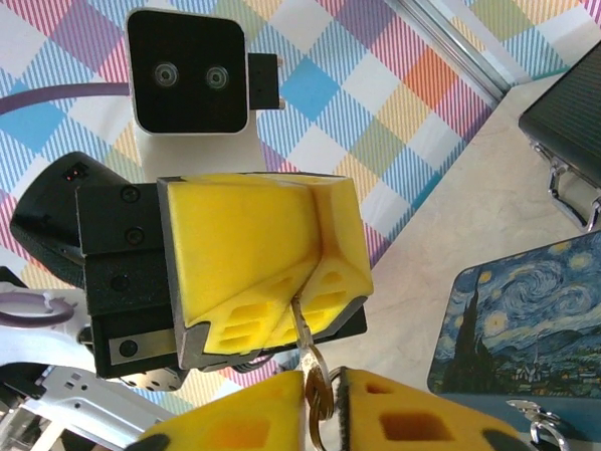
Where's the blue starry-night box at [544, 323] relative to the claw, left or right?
right

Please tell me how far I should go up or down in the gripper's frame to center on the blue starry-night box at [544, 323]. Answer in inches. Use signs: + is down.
4.0

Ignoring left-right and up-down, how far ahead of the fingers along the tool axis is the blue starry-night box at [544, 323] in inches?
6.2

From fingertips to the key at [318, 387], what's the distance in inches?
0.3

